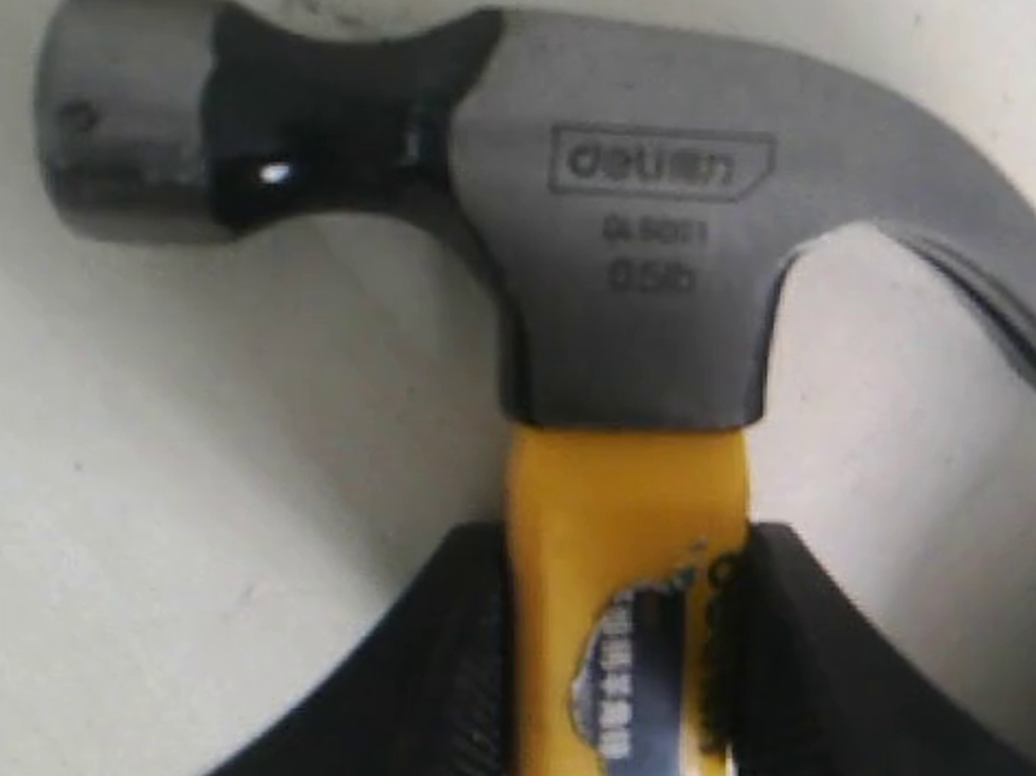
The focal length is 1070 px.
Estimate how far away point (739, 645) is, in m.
0.105
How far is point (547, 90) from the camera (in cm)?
8.8
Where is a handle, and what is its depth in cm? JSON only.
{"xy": [628, 523], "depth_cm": 9.7}
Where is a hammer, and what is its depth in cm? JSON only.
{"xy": [632, 180], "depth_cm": 8.9}
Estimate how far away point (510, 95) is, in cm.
8.8
